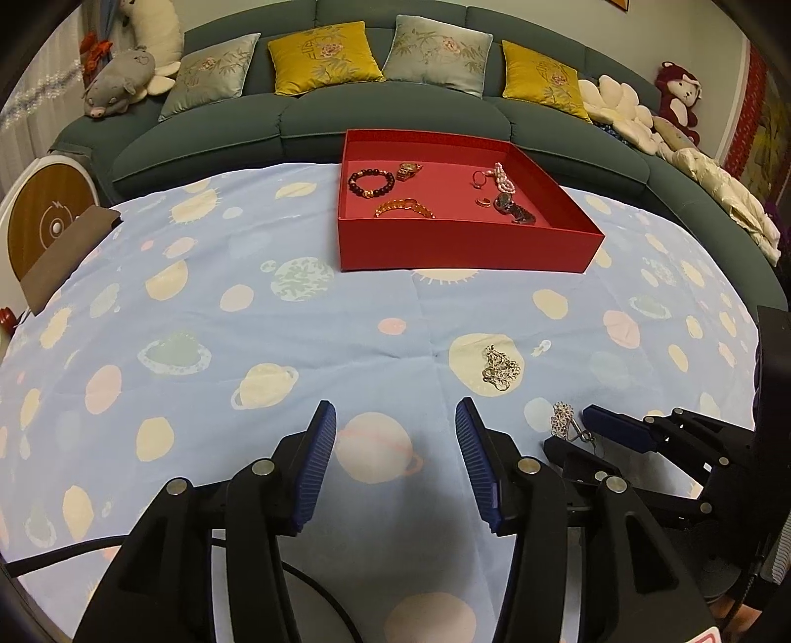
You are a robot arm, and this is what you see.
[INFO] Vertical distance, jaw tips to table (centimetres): 4.2
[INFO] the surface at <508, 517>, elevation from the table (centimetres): 9.1
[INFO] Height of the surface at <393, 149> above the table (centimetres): 1.9
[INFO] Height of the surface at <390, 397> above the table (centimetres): 0.0
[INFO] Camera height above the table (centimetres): 16.7
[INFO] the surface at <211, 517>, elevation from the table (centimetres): 8.4
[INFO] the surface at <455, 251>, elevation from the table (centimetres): 1.9
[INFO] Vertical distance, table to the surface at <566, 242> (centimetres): 3.6
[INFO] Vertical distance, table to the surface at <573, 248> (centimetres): 3.0
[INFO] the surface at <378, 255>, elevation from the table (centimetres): 1.6
